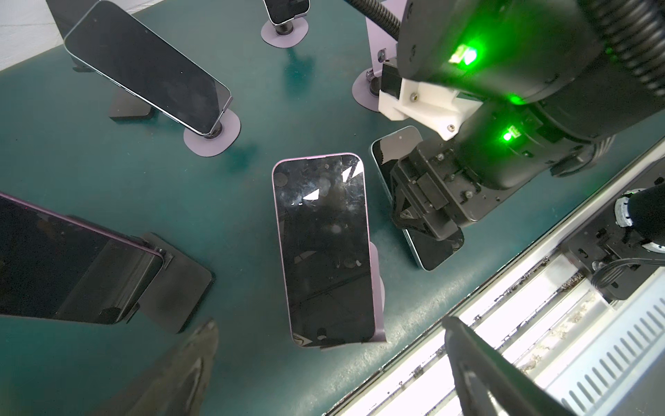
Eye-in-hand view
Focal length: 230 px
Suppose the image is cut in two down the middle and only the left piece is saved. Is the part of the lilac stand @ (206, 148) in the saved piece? yes
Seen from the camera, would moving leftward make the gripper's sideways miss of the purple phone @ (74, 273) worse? no
